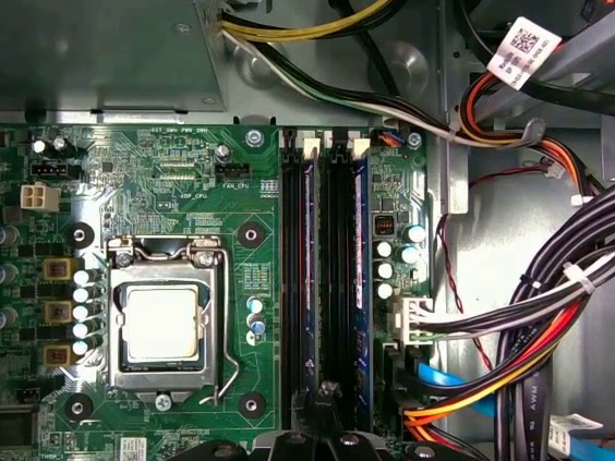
From this vantage point, how far off is the square silver processor at 163,313? A rough figure will do. -> 18 centimetres
width of the square silver processor at 163,313? A rough figure will do. -> 3 centimetres
